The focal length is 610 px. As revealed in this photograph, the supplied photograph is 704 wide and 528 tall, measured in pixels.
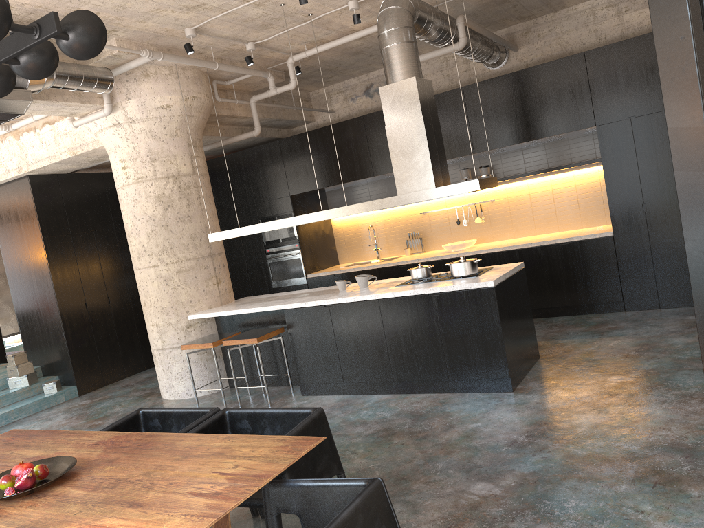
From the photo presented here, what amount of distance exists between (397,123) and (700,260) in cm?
509

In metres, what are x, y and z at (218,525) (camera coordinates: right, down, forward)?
(-0.58, 1.15, 2.67)

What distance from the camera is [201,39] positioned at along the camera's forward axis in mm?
6382

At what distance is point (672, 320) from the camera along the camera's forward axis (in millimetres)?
6339

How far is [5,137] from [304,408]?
6741 millimetres

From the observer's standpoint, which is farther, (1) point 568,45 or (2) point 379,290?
(1) point 568,45

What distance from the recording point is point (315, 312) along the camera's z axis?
5.91 meters

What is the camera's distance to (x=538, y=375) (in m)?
5.37

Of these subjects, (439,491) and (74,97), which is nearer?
(439,491)

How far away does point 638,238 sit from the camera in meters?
6.91

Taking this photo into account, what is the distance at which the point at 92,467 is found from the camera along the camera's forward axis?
2.85 metres

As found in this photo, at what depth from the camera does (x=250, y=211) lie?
9.59 meters

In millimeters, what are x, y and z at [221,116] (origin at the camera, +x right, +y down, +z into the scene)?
(-1736, -1966, 8126)

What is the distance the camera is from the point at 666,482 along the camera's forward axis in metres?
3.20

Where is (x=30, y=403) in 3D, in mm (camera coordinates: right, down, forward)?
(-4028, 1745, 7641)

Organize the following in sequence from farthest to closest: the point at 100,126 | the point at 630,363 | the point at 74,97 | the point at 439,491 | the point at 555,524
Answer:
the point at 100,126 → the point at 74,97 → the point at 630,363 → the point at 439,491 → the point at 555,524

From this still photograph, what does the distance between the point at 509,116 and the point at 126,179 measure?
14.9ft

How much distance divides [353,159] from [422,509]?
5880 millimetres

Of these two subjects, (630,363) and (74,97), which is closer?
(630,363)

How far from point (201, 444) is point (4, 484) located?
2.79 ft

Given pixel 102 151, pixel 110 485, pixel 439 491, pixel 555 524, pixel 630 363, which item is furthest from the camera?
pixel 102 151

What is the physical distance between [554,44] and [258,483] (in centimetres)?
742

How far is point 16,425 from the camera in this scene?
7267 millimetres
